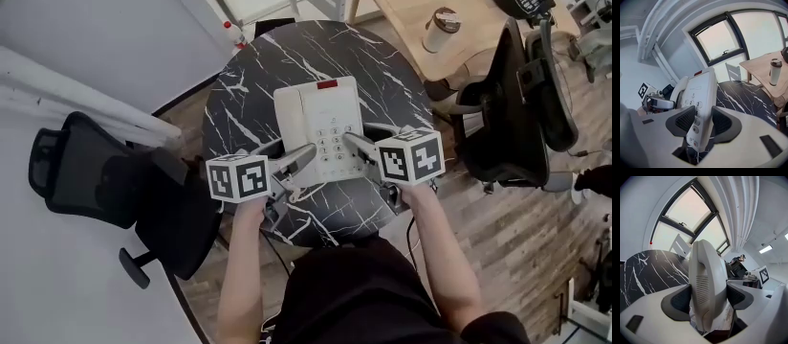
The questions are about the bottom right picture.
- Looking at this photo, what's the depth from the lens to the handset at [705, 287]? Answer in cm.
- 8.3 cm
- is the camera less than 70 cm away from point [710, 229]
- nope
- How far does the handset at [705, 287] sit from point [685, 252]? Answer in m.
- 0.645 m
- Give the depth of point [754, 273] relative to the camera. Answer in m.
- 0.145 m
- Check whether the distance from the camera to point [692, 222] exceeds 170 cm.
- nope
